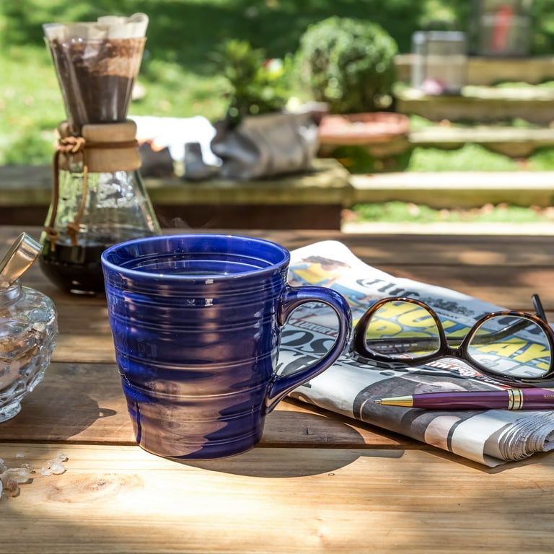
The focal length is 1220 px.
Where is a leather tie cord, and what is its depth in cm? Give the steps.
Pixel: (66, 151)
Edges: (52, 250), (88, 142)
Span in the image = sqrt((88 - 52)**2 + (250 - 142)**2) = 114 px
Physical span ~ 9.3 cm
Depth = focal length * physical span / span in the image = 1220 * 9.3 / 114 = 99.5 cm
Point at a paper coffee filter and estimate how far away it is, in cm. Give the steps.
Pixel: (99, 28)
Edges: (44, 33), (147, 24)
Span in the image = sqrt((147 - 44)**2 + (33 - 24)**2) = 103 px
Physical span ~ 8.2 cm
Depth = focal length * physical span / span in the image = 1220 * 8.2 / 103 = 97.1 cm
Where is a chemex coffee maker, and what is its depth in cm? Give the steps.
Pixel: (94, 150)
Edges: (85, 293), (102, 18)
Span in the image = sqrt((102 - 85)**2 + (293 - 18)**2) = 276 px
Physical span ~ 22.5 cm
Depth = focal length * physical span / span in the image = 1220 * 22.5 / 276 = 99.5 cm
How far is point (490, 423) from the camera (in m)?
0.753
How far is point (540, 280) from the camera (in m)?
1.076
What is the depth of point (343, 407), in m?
0.788
